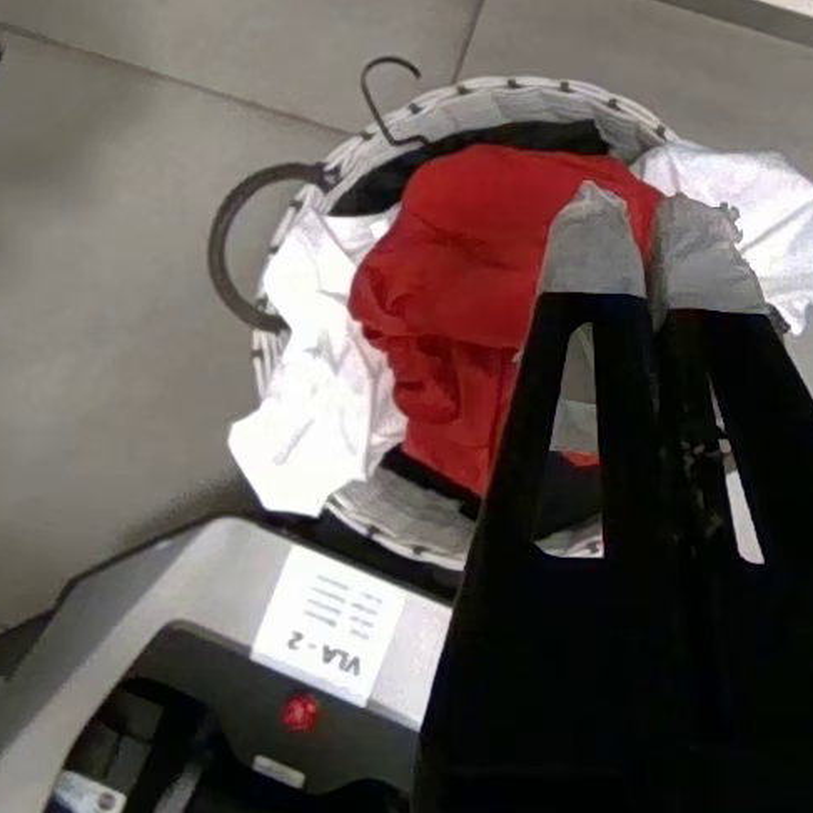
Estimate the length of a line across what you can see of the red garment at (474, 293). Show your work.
True size: about 20.9 cm
Opposite edges: (398, 406), (570, 154)
Size in pixels = sqrt((570 - 398)^2 + (406 - 154)^2) = 305 px
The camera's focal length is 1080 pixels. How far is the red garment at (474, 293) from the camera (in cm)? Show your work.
Distance = focal length * true size / size in pixels = 1080 * 20.9 / 305 = 74.0 cm
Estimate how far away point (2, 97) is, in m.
1.18
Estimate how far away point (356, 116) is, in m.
1.15
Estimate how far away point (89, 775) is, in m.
0.80
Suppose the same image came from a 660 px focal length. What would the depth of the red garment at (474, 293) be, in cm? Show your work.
Distance = focal length * true size / size in pixels = 660 * 20.9 / 305 = 45.2 cm
